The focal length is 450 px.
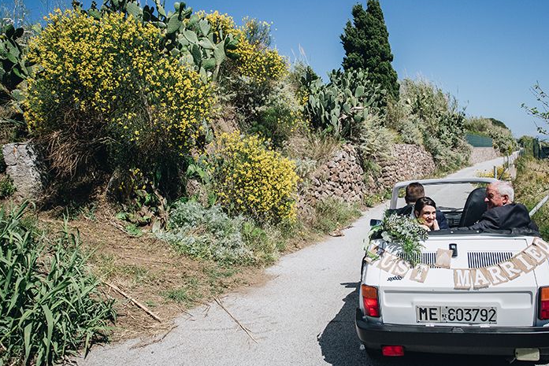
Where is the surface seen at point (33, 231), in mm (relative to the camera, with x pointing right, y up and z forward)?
(-3045, -609, 5838)

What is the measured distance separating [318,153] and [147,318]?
9269 mm

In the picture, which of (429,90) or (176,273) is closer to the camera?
(176,273)

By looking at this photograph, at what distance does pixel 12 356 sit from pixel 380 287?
359cm

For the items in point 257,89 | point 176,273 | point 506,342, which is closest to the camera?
point 506,342

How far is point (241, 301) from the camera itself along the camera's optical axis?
21.4ft

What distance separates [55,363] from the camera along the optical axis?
4.54 metres

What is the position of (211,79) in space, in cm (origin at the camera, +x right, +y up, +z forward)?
(-146, 242, 1066)

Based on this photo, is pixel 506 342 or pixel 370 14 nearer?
pixel 506 342

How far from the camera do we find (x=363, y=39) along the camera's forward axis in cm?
2529

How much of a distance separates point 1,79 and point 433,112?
25312mm

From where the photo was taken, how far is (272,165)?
9.75m

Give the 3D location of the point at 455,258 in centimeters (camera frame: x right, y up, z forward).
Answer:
(156, -65, 384)

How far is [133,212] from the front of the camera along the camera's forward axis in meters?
8.77

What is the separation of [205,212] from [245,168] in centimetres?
132

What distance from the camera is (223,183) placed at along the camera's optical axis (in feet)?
32.0

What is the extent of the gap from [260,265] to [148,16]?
565 cm

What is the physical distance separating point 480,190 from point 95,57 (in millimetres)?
6150

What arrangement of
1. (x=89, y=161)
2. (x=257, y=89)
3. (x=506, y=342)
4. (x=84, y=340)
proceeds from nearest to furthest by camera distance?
(x=506, y=342) → (x=84, y=340) → (x=89, y=161) → (x=257, y=89)

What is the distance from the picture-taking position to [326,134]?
15.2 meters

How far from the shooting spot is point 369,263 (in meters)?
4.10

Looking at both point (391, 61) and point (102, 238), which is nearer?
point (102, 238)

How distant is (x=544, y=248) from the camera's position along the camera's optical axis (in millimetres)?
3731
